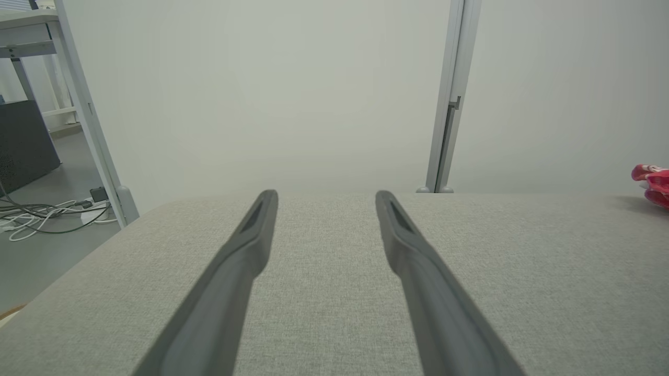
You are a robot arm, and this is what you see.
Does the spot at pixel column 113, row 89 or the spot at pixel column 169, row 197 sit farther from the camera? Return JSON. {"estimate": "spot at pixel column 169, row 197"}
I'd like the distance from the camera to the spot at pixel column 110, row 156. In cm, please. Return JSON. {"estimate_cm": 81.6}
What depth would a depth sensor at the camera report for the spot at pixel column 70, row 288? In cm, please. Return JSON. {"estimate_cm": 28.6}
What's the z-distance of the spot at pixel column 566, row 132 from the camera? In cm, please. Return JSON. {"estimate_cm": 68.8}
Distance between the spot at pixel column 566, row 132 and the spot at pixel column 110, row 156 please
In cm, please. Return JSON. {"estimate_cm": 138.6}
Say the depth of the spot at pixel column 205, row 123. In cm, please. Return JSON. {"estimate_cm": 74.3}
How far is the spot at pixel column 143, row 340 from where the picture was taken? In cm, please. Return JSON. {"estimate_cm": 21.9}
